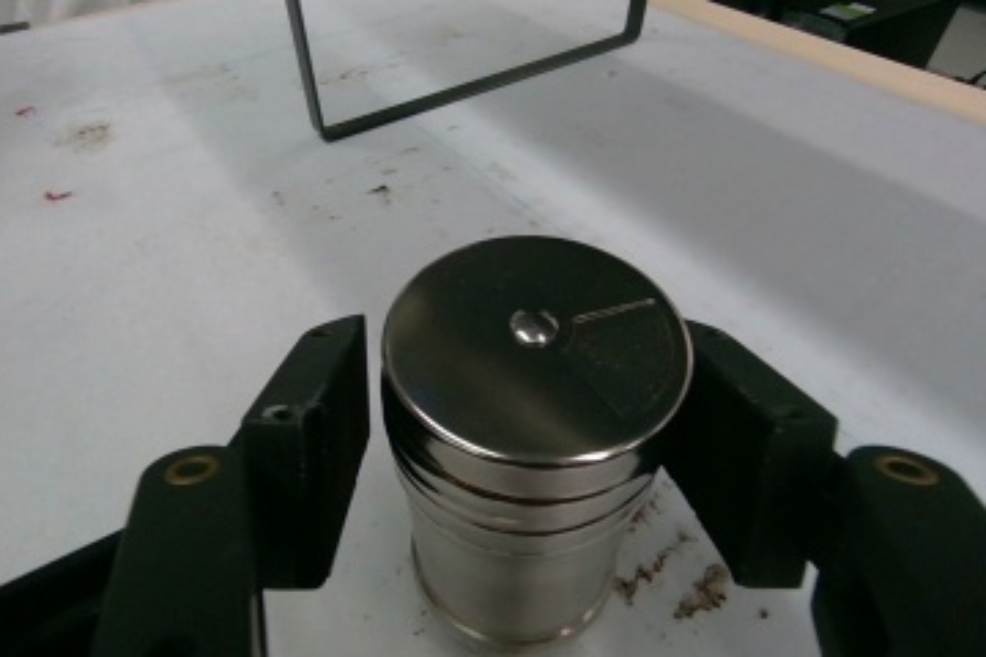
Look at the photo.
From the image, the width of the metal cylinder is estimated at 3.4 cm.
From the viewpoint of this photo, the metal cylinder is 7.4 cm away.
